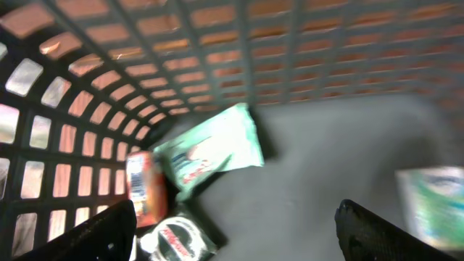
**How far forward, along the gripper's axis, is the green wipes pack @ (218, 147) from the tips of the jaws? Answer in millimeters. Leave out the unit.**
151

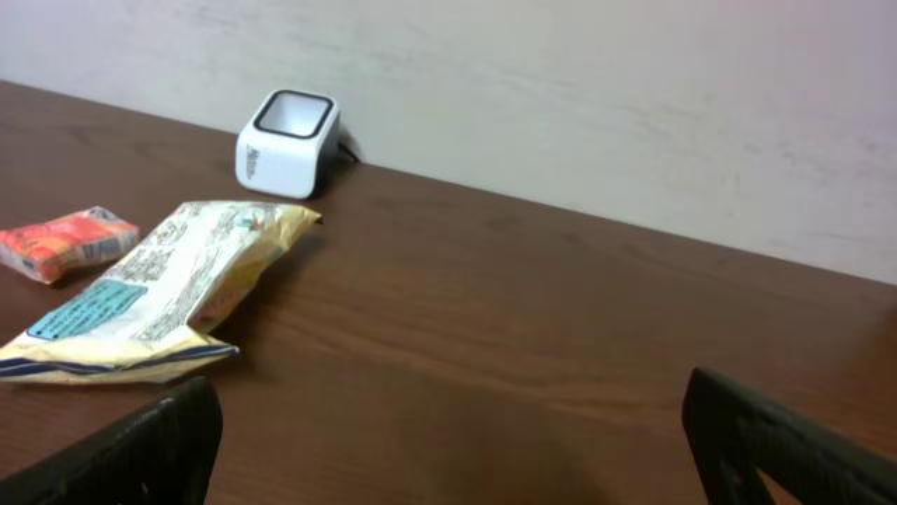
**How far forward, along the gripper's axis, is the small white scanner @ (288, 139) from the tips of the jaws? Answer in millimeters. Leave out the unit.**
414

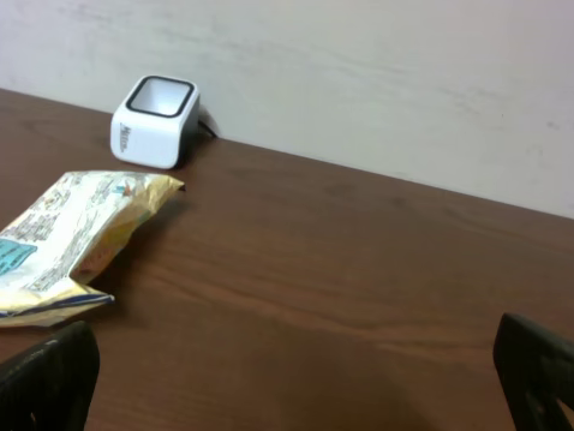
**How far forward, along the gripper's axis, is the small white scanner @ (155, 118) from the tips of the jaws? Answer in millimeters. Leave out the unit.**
415

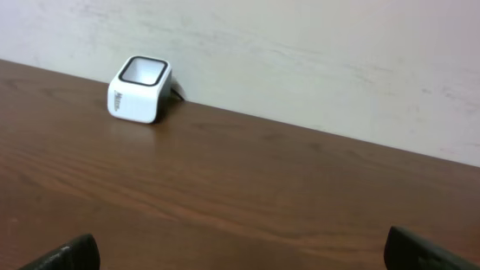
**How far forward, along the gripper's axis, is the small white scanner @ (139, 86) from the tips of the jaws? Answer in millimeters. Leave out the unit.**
415

